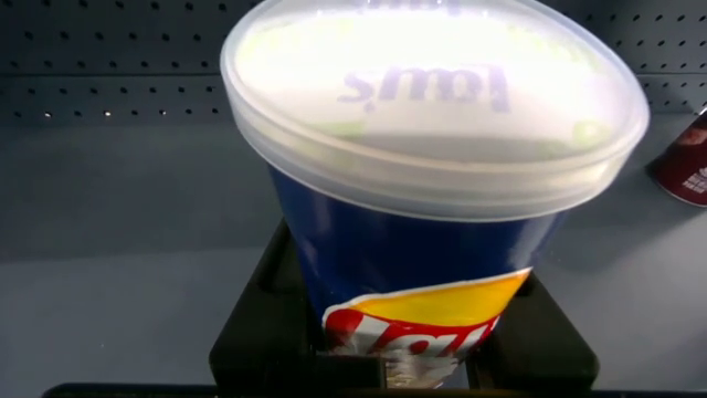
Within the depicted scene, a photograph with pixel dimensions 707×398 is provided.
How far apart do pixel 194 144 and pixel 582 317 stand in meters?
0.36

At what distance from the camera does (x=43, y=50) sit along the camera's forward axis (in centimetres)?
31.1

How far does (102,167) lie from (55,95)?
8.9cm

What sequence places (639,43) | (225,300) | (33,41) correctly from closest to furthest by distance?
(225,300) < (33,41) < (639,43)

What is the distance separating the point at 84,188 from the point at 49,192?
2.5 cm

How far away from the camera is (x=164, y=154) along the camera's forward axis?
1.120 feet

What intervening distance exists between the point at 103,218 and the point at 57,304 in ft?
0.24

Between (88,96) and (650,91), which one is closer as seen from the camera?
(88,96)

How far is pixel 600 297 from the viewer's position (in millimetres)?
276

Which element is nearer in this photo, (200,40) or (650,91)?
(200,40)

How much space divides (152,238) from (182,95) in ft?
0.50

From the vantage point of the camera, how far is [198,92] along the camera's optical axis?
1.157 ft

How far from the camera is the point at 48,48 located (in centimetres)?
31.0

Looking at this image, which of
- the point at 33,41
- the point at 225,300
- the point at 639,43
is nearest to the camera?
the point at 225,300

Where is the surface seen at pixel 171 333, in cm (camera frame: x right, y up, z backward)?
(-11.5, -8.3, -22.7)

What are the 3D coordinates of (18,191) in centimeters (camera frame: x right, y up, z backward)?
(-27.6, 0.8, -29.6)

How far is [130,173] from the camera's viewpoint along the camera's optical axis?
322 mm

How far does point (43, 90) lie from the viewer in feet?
1.09

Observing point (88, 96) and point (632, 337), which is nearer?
point (632, 337)

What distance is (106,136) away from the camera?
1.157 feet

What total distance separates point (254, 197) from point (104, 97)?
184 millimetres

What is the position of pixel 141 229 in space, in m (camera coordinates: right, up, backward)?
(-0.165, -0.022, -0.281)

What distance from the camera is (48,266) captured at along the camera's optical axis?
0.25m
